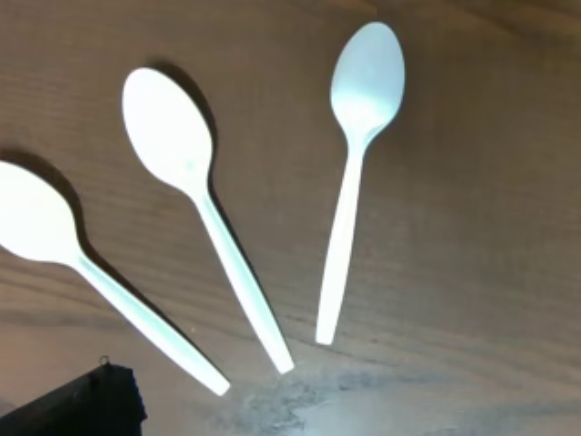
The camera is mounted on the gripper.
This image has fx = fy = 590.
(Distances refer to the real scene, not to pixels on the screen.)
How long would a straight line from the spot at [73, 223] to the spot at [279, 265] be? Roughly is fine.
Answer: 0.11 m
Compute the norm of the vector from the spot at [121, 123] to the spot at [377, 30]. Roughly is fine.
Answer: 0.14 m
What distance separates the spot at [150, 292] from the camera? Roughly is fine.
Answer: 0.33 m
How far into the scene is the spot at [279, 265], counting from the camera? Roughly is fine.
Answer: 0.31 m
How far from the camera would you say the spot at [377, 30] is? Roughly is fine.
Answer: 0.31 m
